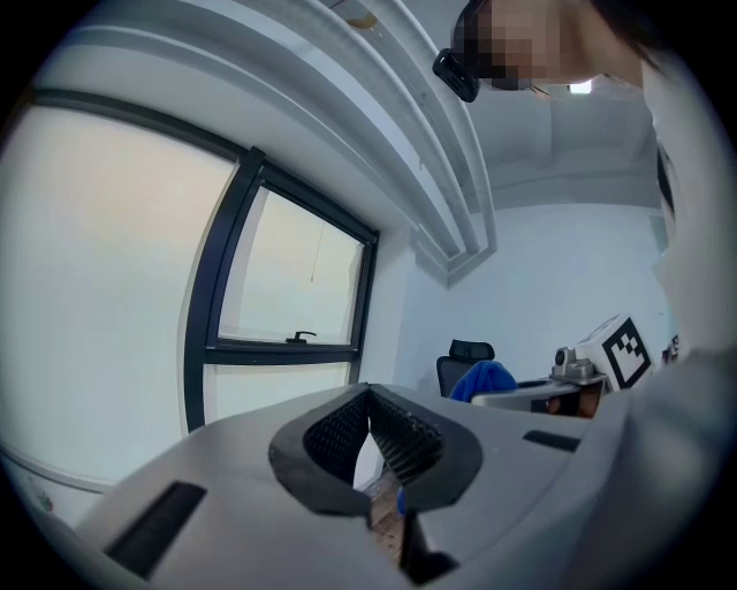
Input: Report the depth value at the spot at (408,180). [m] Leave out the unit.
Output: 0.962
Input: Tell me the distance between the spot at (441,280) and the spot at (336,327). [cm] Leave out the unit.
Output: 121.0
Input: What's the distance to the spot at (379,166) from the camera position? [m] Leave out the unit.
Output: 0.878
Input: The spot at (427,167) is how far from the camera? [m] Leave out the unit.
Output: 0.828
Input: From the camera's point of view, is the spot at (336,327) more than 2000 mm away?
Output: no
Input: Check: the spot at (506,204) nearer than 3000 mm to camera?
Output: yes
